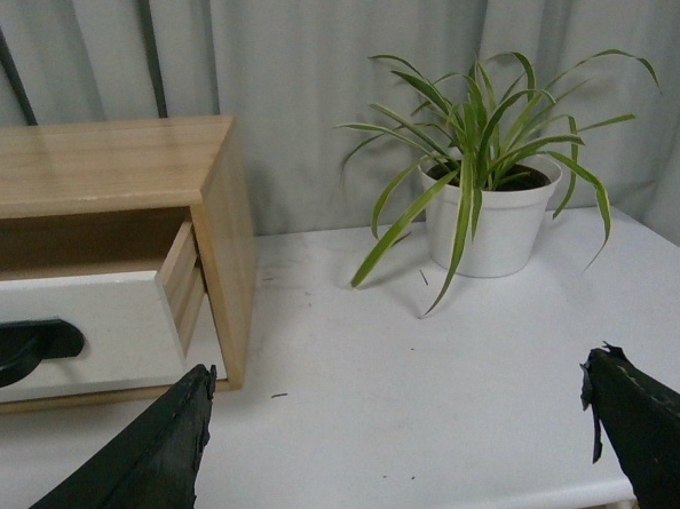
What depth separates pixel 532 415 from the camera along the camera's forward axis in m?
0.411

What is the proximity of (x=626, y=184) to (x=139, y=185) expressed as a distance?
72.9 centimetres

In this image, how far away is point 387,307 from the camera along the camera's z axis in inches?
22.14

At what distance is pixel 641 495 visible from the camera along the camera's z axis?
83mm

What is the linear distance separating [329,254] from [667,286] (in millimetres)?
450

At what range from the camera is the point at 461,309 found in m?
0.551

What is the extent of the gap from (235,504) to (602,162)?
69.3cm

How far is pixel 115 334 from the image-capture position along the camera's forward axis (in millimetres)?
279

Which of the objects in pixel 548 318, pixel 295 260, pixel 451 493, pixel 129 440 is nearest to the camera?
pixel 129 440

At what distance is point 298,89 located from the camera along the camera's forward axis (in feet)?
2.018

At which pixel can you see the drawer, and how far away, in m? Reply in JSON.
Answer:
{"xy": [91, 328], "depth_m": 0.275}

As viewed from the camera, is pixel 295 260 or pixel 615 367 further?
pixel 295 260

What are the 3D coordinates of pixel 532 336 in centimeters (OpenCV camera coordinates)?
(21.5, 9.2, 50.3)

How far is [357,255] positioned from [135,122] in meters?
0.339

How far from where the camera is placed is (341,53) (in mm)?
597

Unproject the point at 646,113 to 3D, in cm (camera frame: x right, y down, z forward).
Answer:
(45.2, -20.8, 66.9)

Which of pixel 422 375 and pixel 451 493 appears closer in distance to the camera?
pixel 451 493

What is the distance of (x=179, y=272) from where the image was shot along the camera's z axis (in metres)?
0.307
